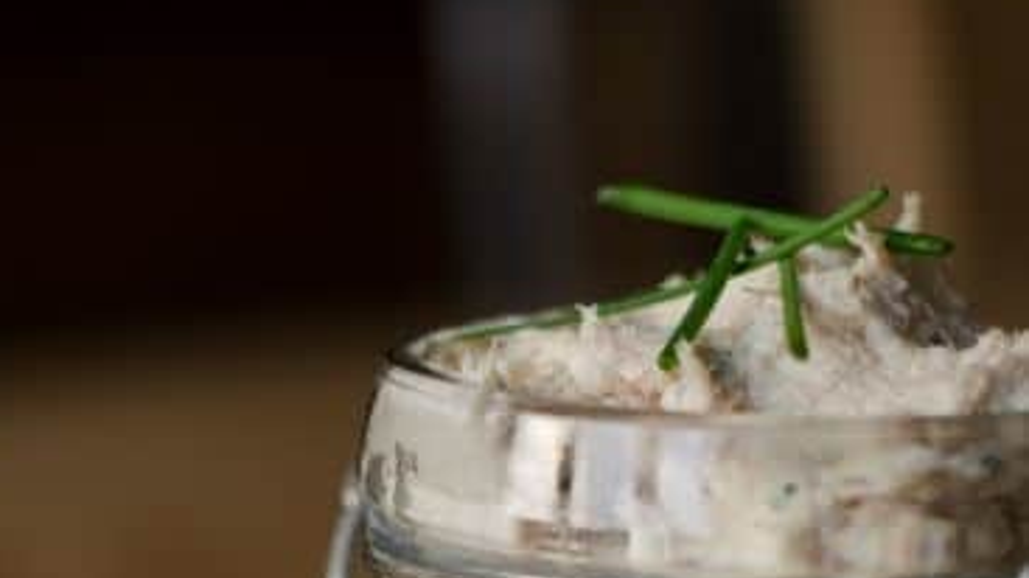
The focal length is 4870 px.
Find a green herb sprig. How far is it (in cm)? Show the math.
Pixel: (724, 262)
Edge pixels: (438, 340), (949, 239)
Size in pixels = sqrt((949 - 438)^2 + (340 - 239)^2) = 521 px
Real size ≈ 4.5 cm
Depth = focal length * real size / size in pixels = 4870 * 4.5 / 521 = 42.1 cm
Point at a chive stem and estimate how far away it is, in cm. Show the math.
Pixel: (679, 290)
Edge pixels: (433, 340), (887, 195)
Size in pixels = sqrt((887 - 433)^2 + (340 - 195)^2) = 477 px
Real size ≈ 4.1 cm
Depth = focal length * real size / size in pixels = 4870 * 4.1 / 477 = 41.9 cm
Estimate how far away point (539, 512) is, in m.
0.411
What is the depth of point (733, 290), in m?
0.425
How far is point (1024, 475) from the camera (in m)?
0.405
